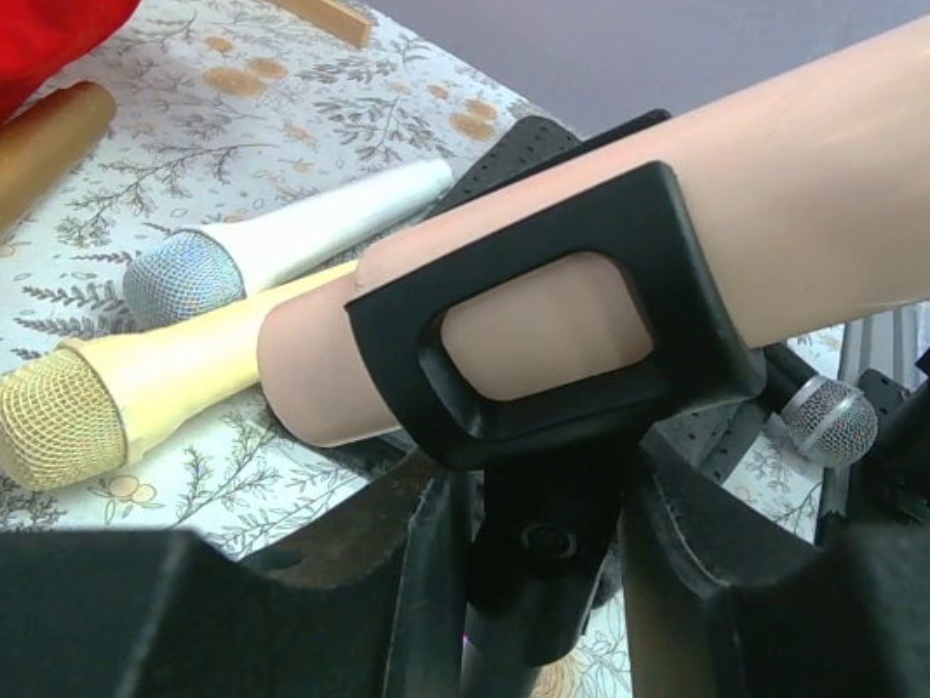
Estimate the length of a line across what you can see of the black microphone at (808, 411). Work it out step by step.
Actual size ≈ 4.3 cm
Opposite edges: (791, 440), (829, 378)
Size in pixels = √((829 − 791)² + (440 − 378)²) = 73 px
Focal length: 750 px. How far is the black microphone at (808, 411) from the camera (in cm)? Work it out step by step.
Distance from the camera = focal length × actual size ÷ size in pixels = 750 × 4.3 ÷ 73 = 44.2 cm
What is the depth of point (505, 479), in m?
0.112
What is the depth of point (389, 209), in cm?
43.4
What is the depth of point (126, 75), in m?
0.470
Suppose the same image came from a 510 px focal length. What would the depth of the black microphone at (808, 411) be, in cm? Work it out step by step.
Distance from the camera = focal length × actual size ÷ size in pixels = 510 × 4.3 ÷ 73 = 30.0 cm
